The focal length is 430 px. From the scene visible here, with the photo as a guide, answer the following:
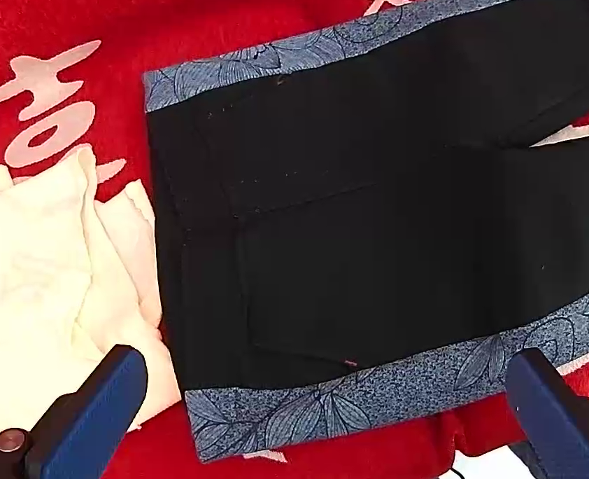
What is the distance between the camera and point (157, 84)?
15.02 inches

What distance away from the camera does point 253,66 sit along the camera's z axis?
381 millimetres

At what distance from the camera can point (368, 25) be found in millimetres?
384

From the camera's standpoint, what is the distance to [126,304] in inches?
12.99

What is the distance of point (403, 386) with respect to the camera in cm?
28.7

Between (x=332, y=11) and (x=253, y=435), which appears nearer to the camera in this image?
(x=253, y=435)

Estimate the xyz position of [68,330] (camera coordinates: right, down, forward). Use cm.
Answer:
(-19.5, 7.9, 33.0)

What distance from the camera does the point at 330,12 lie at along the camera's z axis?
1.355 ft

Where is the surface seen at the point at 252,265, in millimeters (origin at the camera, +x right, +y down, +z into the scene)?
(-31, 20, 323)

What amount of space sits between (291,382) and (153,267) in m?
0.14

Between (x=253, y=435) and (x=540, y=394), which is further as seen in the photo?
(x=253, y=435)

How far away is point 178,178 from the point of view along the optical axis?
1.165 feet

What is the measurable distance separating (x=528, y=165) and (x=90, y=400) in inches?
12.08

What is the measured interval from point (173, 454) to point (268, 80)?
1.093ft

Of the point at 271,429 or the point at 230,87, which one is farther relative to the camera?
the point at 230,87

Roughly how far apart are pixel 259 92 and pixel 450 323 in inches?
9.95

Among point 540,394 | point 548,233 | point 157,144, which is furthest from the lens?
point 157,144

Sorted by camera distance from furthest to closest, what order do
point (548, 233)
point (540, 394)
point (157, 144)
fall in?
point (157, 144) > point (548, 233) > point (540, 394)

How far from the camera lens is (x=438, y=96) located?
0.34m

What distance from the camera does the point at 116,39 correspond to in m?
0.41

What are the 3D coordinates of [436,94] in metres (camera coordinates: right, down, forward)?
(0.119, -0.122, 0.338)

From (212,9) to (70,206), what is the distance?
245 mm

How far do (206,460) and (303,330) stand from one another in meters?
0.12
